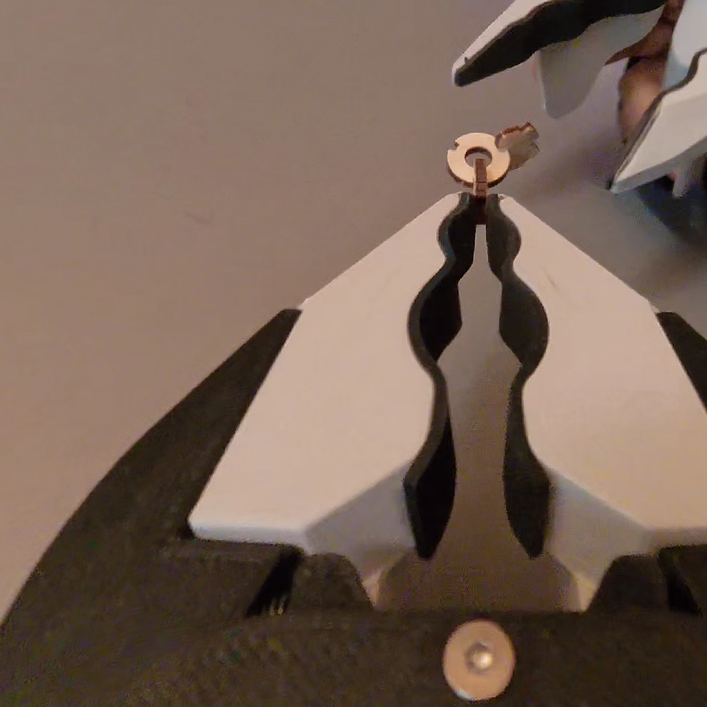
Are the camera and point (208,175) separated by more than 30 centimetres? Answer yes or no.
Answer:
No.
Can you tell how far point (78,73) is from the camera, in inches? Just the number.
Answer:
9.0
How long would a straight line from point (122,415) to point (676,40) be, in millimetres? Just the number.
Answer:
225
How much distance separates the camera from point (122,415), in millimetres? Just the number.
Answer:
174
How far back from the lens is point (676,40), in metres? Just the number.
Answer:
0.195
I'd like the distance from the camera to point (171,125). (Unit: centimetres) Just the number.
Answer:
22.7
